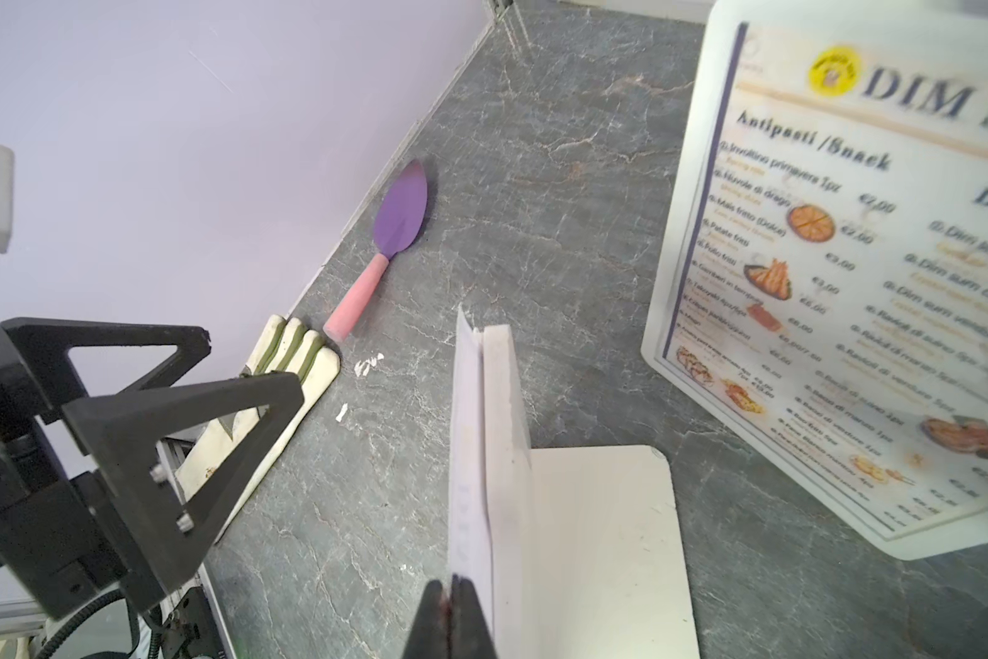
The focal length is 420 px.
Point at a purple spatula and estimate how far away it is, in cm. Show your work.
Position in the image: (400, 213)
Edge pixels: (343, 339), (423, 168)
Apparent span = sqrt((423 - 343)^2 + (339 - 168)^2) = 189 px
True span ≈ 19.9 cm
Distance = focal length * true span / apparent span = 420 * 19.9 / 189 = 44.2 cm
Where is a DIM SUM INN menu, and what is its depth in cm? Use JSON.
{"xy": [849, 318], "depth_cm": 16.5}
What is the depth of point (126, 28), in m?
0.358
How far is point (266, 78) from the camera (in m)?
0.434
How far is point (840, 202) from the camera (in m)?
0.143
